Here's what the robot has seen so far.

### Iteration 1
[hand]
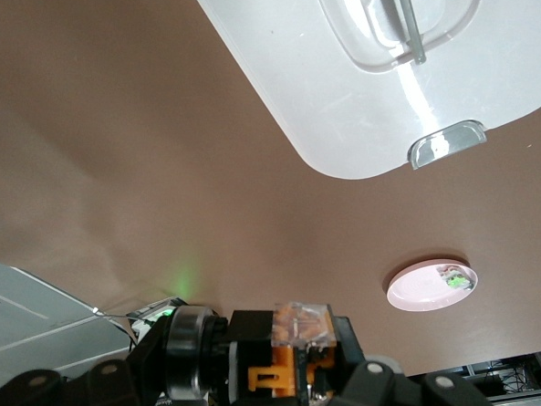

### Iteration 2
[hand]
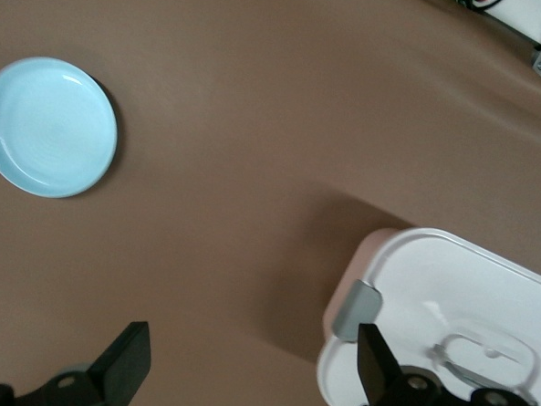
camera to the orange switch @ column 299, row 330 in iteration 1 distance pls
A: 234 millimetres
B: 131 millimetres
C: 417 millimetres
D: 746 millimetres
B
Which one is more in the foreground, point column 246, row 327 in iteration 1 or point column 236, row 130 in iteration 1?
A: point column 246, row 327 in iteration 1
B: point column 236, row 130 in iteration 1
A
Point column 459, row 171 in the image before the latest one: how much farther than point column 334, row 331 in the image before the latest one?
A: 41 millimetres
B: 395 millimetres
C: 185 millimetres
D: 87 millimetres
B
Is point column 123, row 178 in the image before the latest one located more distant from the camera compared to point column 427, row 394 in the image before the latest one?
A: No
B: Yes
B
